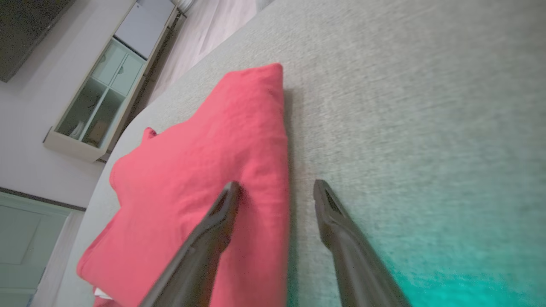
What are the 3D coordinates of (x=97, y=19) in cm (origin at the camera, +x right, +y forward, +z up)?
(-173.2, 197.0, 149.5)

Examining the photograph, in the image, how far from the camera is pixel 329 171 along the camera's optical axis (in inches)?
3.86

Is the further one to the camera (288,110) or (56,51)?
(56,51)

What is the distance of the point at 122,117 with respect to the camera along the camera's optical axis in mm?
1765

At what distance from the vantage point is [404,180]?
3.08 inches

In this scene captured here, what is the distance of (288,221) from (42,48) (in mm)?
2629

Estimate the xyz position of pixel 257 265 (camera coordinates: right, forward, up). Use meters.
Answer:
(-0.006, 0.085, -0.038)

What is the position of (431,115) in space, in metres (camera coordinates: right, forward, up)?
(0.061, 0.080, 0.021)

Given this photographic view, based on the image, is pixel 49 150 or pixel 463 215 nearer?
pixel 463 215

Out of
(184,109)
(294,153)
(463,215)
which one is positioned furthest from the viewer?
(184,109)

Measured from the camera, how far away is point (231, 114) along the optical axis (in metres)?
0.11

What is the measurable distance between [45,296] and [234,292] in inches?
115.26

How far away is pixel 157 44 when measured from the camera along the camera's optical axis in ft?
6.95

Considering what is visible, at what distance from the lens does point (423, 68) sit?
0.288ft

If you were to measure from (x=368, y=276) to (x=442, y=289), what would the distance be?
24 mm

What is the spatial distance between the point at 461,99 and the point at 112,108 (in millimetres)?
2362

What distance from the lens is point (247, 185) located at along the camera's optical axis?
99 mm

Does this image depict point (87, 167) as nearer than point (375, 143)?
No

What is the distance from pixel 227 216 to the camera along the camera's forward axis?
3.40 inches

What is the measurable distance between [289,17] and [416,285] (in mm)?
203

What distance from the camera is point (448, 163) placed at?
0.07 meters

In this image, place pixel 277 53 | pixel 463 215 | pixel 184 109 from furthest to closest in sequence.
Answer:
1. pixel 184 109
2. pixel 277 53
3. pixel 463 215

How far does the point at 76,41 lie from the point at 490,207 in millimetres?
2792
